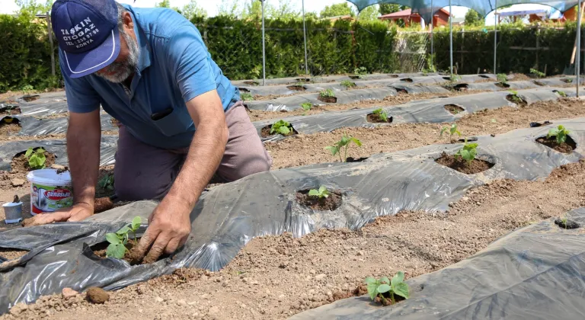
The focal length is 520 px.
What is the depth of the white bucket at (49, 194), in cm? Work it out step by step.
Opposite edges: (49, 168), (49, 212)
Real size ≈ 25.0 cm
Size in the image = 212 - 168 = 44 px
Depth = focal length × real size / size in the image = 520 × 25.0 / 44 = 295.5 cm
